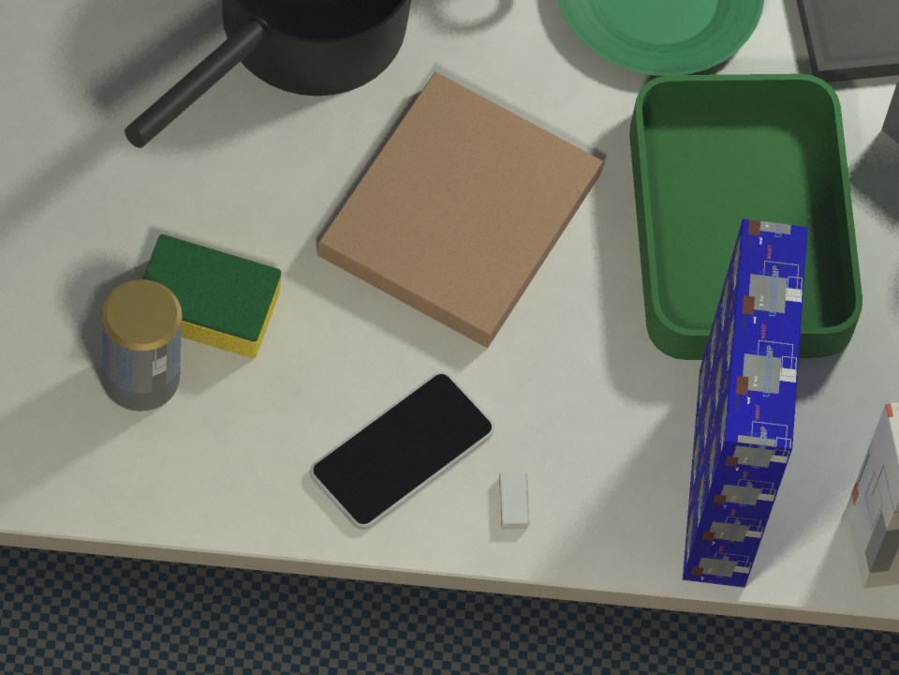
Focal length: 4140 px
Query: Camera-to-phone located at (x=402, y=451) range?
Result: Its depth is about 3.50 m.
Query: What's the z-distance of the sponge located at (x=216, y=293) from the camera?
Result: It's about 3.52 m away.
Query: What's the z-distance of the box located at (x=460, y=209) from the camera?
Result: I'd estimate 3.59 m.
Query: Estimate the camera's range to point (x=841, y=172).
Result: It's about 3.61 m away.
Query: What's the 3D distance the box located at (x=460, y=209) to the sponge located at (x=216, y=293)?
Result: Around 0.23 m.
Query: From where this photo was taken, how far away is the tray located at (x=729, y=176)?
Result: That's 3.65 m.
